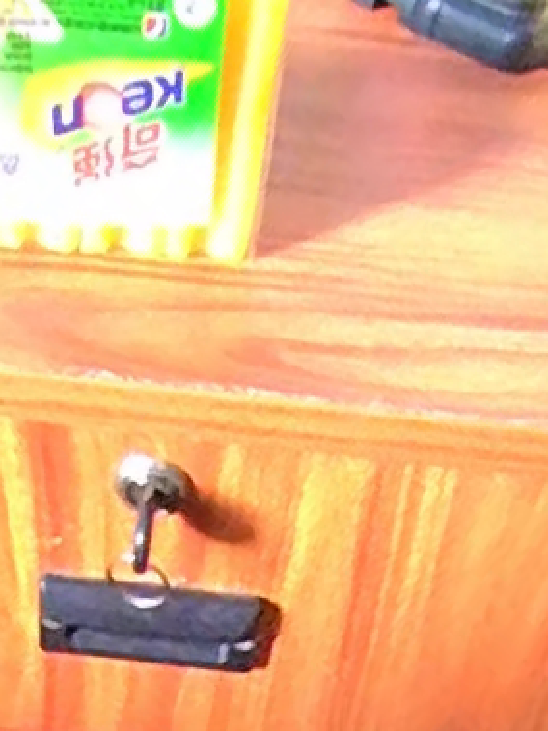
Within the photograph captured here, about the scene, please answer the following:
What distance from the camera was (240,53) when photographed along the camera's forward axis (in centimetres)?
33.3

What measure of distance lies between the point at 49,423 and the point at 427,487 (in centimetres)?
12.0

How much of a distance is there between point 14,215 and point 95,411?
0.077m

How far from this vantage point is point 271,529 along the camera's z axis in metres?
0.368

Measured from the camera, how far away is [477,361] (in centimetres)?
35.6

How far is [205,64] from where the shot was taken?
33.4 centimetres

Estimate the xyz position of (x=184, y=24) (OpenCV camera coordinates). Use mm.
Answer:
(-26, -98, 325)

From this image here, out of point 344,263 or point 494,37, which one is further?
point 494,37

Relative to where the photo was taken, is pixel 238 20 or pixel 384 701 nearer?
pixel 238 20

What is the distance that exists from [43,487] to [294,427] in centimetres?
8.6

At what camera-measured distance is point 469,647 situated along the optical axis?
40.6cm

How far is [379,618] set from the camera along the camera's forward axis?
394 mm

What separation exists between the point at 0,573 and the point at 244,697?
0.366ft

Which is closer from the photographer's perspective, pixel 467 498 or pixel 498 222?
pixel 467 498

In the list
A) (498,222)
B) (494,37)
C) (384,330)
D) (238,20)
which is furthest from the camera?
(494,37)

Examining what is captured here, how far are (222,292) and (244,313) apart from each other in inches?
0.53

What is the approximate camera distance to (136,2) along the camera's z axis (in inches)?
12.60

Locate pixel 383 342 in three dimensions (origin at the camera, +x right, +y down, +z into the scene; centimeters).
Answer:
(3.4, -0.7, 35.8)

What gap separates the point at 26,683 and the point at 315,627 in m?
0.119

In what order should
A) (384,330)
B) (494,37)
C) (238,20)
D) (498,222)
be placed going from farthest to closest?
(494,37)
(498,222)
(384,330)
(238,20)

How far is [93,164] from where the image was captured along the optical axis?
0.350 m

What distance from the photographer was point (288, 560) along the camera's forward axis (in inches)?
14.86

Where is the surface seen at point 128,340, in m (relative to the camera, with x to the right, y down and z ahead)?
(-0.045, -0.008, 0.339)
